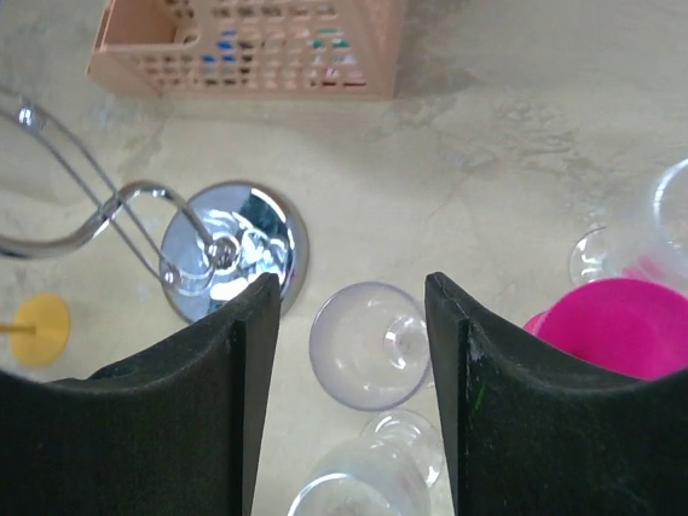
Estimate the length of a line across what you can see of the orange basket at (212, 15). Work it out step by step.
Actual span ≈ 28.3 cm
Opposite edges: (103, 16), (402, 16)
Span in pixels = 402 − 103 = 299 px
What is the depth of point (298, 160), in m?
0.460
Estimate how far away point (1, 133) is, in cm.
56.2
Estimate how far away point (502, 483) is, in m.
0.074
